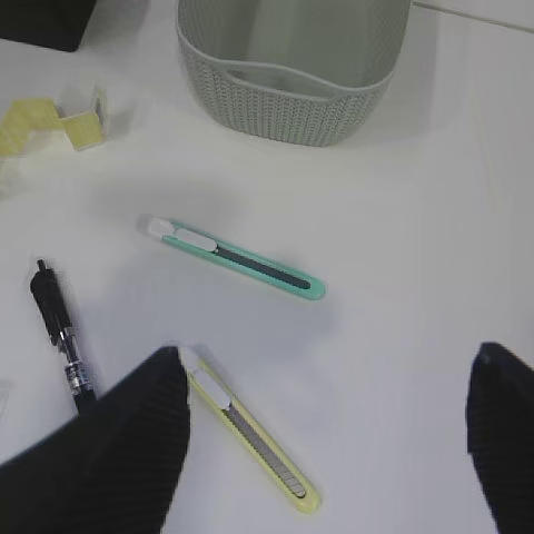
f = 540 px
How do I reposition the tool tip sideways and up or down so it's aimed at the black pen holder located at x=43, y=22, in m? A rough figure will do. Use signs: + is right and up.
[-0.20, +0.06]
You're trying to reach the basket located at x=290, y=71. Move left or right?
left
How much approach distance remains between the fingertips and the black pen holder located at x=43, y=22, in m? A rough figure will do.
0.35
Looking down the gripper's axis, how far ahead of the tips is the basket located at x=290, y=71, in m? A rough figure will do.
0.26
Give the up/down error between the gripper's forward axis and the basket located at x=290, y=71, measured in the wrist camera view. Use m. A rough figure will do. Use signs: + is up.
+0.03
